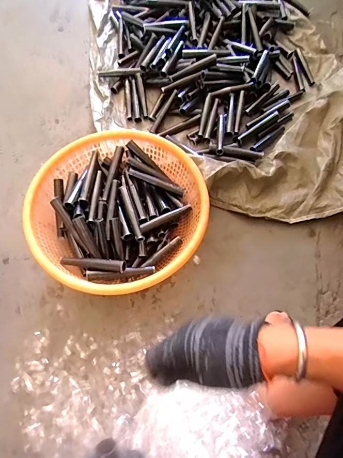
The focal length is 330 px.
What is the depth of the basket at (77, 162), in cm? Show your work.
Edge pixels: (22, 211), (209, 211)
True span ≈ 45.6 cm
Apparent span = 209 - 22 = 187 px
Distance = focal length × true span / apparent span = 330 × 45.6 / 187 = 80.5 cm
